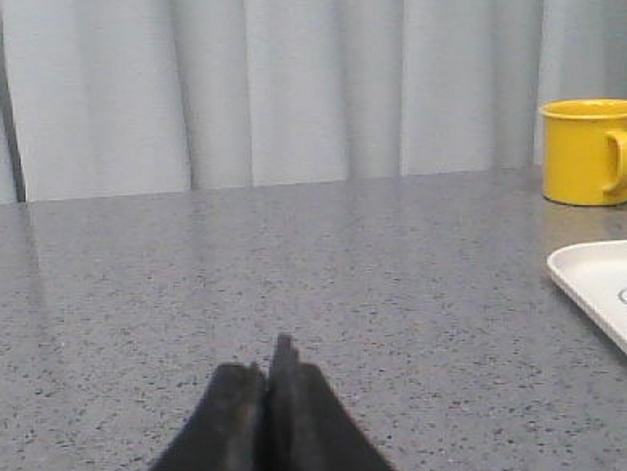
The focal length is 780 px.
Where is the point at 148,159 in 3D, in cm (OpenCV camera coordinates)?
(-14.8, -6.8, 70.0)

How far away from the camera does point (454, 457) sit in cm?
29.2

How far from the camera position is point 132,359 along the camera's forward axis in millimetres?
386

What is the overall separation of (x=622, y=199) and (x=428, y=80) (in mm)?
195

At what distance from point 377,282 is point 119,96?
333mm

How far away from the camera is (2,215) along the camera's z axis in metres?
0.674

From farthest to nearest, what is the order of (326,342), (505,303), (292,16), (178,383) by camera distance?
1. (292,16)
2. (505,303)
3. (326,342)
4. (178,383)

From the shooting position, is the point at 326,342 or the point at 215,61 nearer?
the point at 326,342

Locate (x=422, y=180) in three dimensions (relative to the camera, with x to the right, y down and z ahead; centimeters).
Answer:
(9.6, -4.9, 70.2)

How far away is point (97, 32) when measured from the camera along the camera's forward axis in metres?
0.661

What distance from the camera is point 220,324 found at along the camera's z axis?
42.1 centimetres

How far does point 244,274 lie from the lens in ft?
1.619

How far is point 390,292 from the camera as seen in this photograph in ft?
1.481

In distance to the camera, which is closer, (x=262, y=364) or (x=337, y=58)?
(x=262, y=364)

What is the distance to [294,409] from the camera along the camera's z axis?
101 mm

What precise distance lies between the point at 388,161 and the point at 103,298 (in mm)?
342

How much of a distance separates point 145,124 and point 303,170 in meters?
0.148

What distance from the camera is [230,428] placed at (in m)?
0.096

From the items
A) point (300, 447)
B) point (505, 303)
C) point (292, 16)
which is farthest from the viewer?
point (292, 16)

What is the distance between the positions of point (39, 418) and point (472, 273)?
25.9cm

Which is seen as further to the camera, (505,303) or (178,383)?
(505,303)

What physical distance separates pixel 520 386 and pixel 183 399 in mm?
145

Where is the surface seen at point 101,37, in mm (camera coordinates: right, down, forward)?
(-180, -168, 663)
